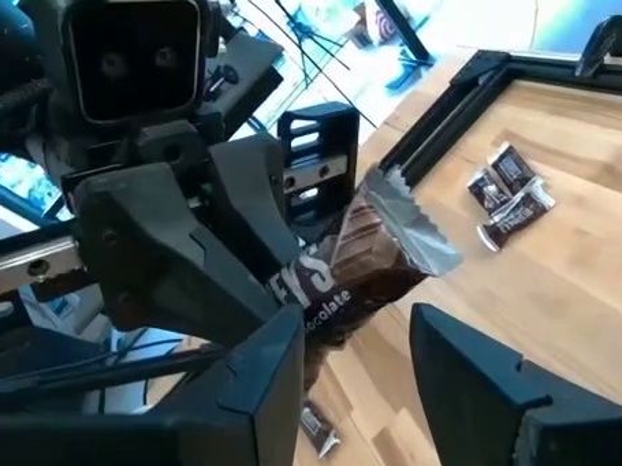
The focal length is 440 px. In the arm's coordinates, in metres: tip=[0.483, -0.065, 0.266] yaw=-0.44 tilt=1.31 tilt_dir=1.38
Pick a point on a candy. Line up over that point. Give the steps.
Candy: pixel (346, 279)
Where the gripper would land: (365, 320)
Offset right in the picture ≈ 0.003 m
Offset up in the picture ≈ 0.005 m
Picture right, in the arm's axes = (cos(yaw), sin(yaw)) = (cos(-0.44), sin(-0.44)) = (0.905, -0.426)
Picture up, in the arm's axes = (-sin(yaw), cos(yaw)) = (0.426, 0.905)
Move = offset right · picture right + offset up · picture up = 0.003 · (0.905, -0.426) + 0.005 · (0.426, 0.905) = (0.005, 0.003) m
Target = tip + move = (0.483, -0.065) + (0.005, 0.003) = (0.488, -0.062) m
Length of the move = √(0.005² + 0.003²) = 0.006 m
Lined up already (within 0.02 m)? 0.006 < 0.02, so yes
